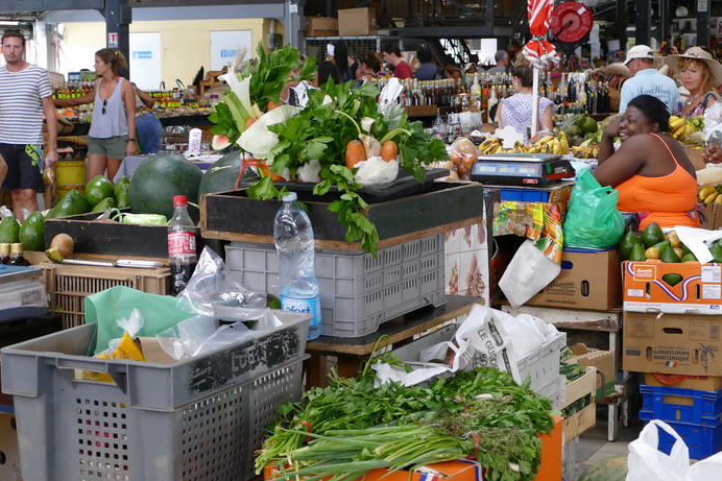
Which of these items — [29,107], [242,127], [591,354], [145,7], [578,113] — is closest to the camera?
[242,127]

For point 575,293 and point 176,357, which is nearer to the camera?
point 176,357

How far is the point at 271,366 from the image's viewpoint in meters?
2.93

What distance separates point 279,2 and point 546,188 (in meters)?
18.7

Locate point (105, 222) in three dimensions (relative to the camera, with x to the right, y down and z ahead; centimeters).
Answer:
(-78, -5, 360)

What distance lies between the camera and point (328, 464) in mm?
2581

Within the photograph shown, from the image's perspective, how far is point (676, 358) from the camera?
210 inches

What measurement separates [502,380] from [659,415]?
2648 mm

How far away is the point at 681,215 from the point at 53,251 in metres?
3.51

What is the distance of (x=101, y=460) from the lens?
8.98 ft

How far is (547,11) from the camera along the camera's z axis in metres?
8.14

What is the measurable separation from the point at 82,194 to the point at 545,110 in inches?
245

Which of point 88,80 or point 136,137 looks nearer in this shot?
point 136,137

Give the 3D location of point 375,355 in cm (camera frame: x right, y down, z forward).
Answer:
(4, 30, 313)

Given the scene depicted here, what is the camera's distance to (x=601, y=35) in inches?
1076

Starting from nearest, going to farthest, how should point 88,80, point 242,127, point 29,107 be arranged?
point 242,127, point 29,107, point 88,80

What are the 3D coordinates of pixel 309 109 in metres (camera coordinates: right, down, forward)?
(-0.15, -0.37, 3.34)

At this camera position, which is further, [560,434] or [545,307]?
[545,307]

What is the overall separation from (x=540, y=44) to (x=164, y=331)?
5.34 metres

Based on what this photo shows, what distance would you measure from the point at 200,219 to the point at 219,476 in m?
0.93

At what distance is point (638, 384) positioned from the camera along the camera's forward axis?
20.1ft

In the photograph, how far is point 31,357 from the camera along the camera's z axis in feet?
8.80

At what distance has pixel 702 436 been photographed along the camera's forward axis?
5.36 metres
